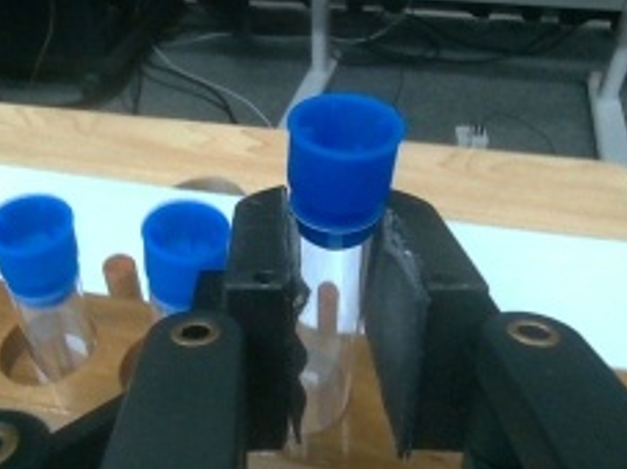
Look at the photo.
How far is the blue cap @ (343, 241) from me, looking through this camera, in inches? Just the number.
3.0
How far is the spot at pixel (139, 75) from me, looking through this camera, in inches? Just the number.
70.0
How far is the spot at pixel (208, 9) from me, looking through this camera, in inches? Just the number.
71.9
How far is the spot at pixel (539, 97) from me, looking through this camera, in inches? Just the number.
64.5
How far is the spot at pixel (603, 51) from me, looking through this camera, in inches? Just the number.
72.4
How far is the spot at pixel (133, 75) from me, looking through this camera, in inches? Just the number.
69.7
